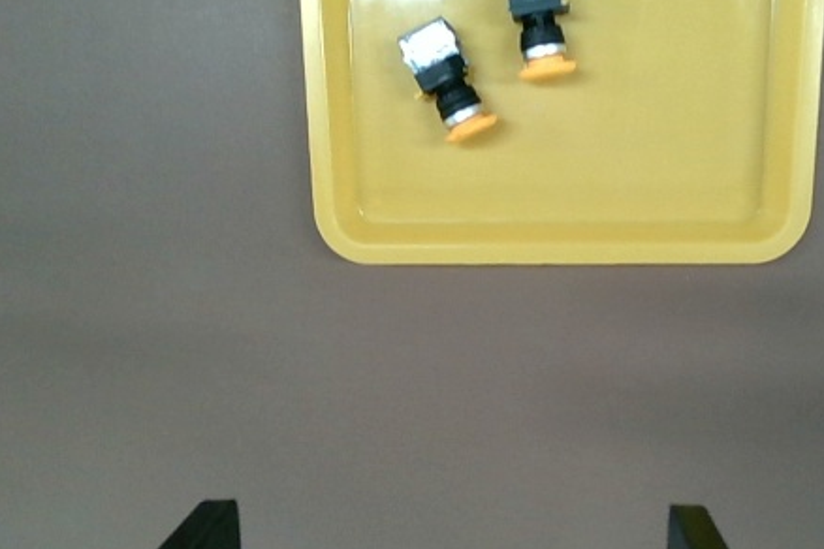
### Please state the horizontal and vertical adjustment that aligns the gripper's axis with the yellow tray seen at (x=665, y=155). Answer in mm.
right 122, then up 90

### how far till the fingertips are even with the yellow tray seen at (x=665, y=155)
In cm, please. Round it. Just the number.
35

